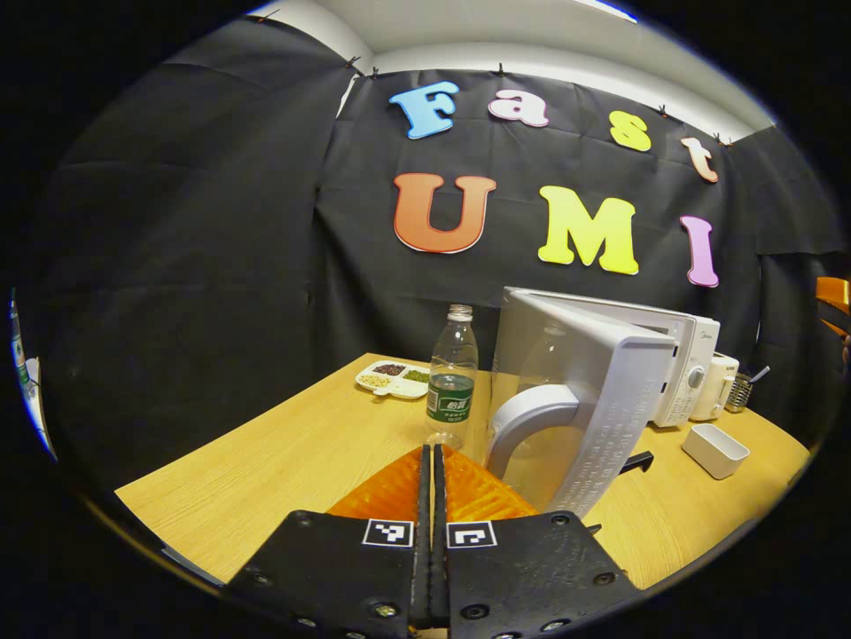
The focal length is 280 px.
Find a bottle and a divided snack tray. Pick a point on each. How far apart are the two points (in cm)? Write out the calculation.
Bottle: at (455, 351), depth ≈ 33.2 cm
Divided snack tray: at (387, 382), depth ≈ 52.4 cm
Offset across the image ≈ 15.0 cm
Depth offset = 52.4 - 33.2 = 19.2 cm
Distance = √(offset across the image² + depth offset²) = √(15.0² + 19.2²) = 24.4 cm
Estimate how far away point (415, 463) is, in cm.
11.9
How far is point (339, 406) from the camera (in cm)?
42.5
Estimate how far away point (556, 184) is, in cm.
74.3
